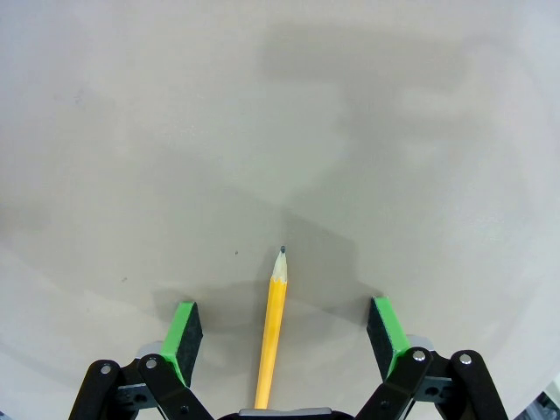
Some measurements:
Pixel <158, 76> is how far from pixel <191, 17>, in centimetres? Roughly is fine. Format: JSON

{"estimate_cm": 3}

What's the depth to the orange-yellow pencil at <272, 332>, in centimetres? Roughly is fine. Format: JSON

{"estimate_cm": 15}

Estimate the camera's range to pixel <114, 397>. Answer in centimetres. Roughly is fine. Format: JSON

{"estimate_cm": 8}

What's the length of the vector from the orange-yellow pencil at <272, 332> to pixel <114, 397>, in centimetres? Roughly is fine. Format: JSON

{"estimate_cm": 8}

Work out how far pixel <191, 17> is from the camera's viewpoint. Answer in centimetres. Roughly is fine. Format: JSON

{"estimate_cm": 10}

For this image, determine the depth of pixel <510, 137>. Answer in centimetres. Roughly is fine. Format: JSON

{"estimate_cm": 12}

